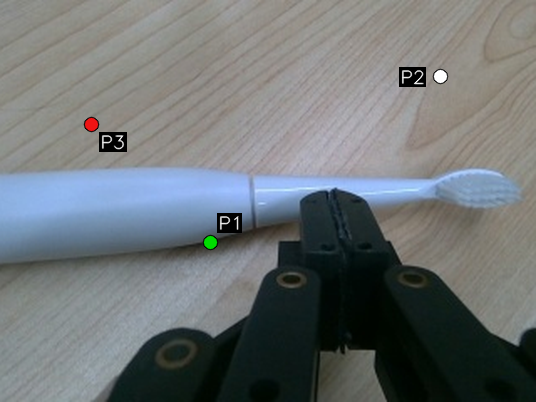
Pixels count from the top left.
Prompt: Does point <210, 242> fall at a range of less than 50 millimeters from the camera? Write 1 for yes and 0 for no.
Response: 0

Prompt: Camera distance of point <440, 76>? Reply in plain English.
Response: That's 140 millimeters.

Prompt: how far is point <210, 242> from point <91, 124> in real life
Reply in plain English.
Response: About 60 millimeters, straight-line.

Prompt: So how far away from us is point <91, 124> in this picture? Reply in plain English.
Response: Point <91, 124> sits about 129 millimeters away.

